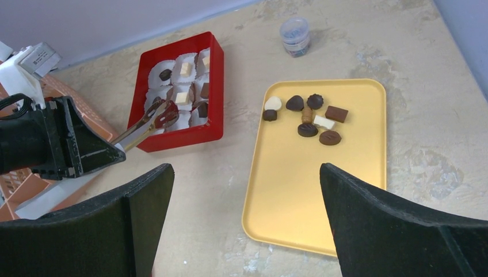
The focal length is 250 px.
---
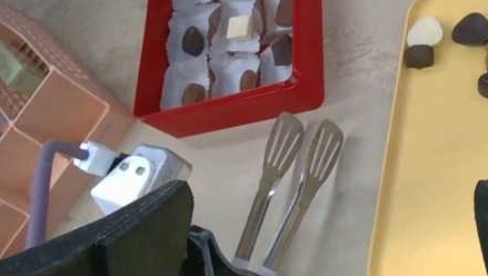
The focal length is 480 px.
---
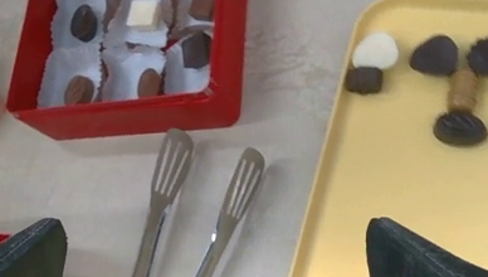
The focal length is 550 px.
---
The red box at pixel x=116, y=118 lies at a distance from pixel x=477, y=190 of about 0.286 m.
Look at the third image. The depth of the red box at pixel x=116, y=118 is 0.461 m.
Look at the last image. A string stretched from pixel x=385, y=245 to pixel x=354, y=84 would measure 0.302 m.
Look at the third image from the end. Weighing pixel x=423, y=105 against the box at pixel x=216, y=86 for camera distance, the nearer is pixel x=423, y=105.
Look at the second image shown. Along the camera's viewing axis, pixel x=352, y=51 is 0.492 m out.
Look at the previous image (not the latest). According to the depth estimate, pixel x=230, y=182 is 0.528 m from the camera.
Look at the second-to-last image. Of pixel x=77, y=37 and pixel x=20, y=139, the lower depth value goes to pixel x=20, y=139.
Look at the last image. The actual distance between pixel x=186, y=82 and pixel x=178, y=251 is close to 0.148 m.
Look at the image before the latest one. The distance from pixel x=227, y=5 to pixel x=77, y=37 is 0.280 m.
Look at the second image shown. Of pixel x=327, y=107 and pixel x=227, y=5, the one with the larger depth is pixel x=227, y=5.
